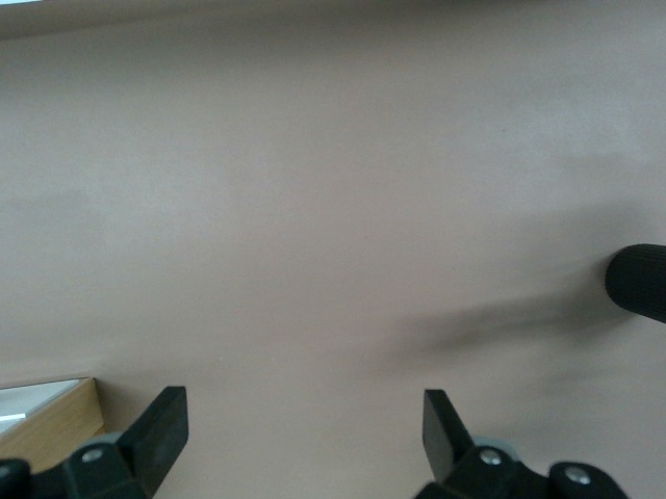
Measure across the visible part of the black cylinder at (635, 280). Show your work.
Real size ≈ 9.3 cm
Opposite edges: (635, 244), (635, 313)
Size in pixels = 313 − 244 = 69 px
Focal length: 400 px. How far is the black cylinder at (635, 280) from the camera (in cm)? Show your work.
Depth = focal length × real size ÷ size in pixels = 400 × 9.3 ÷ 69 = 53.9 cm
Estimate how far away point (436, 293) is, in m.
0.563
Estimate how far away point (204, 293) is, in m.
0.568
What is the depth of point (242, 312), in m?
0.570
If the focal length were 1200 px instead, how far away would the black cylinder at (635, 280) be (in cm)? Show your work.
Depth = focal length × real size ÷ size in pixels = 1200 × 9.3 ÷ 69 = 161.7 cm
